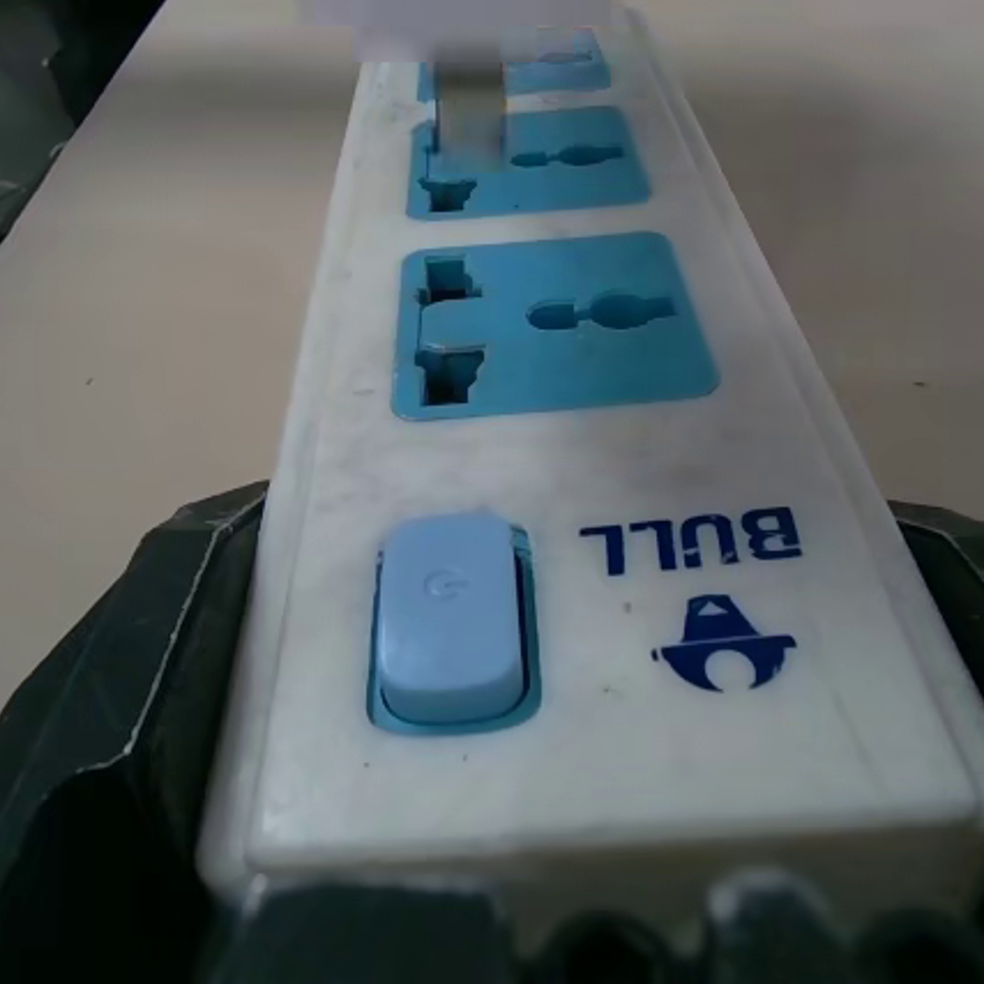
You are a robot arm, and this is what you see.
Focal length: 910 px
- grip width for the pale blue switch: 1.0 centimetres.
